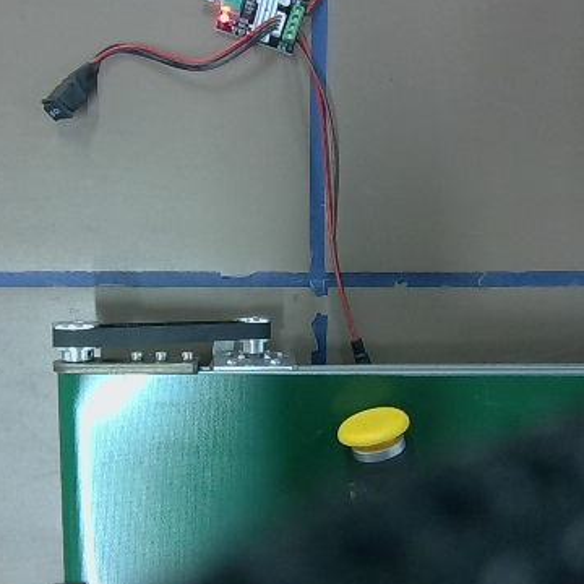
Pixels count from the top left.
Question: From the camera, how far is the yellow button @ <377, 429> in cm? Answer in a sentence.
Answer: The camera depth at the yellow button @ <377, 429> is 41.4 cm.

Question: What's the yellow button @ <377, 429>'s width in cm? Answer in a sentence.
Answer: The physical width of the yellow button @ <377, 429> comes out to 2.2 cm.

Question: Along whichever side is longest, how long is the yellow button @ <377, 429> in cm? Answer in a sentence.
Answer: The longest visible dimension of the yellow button @ <377, 429> is 3.9 cm.

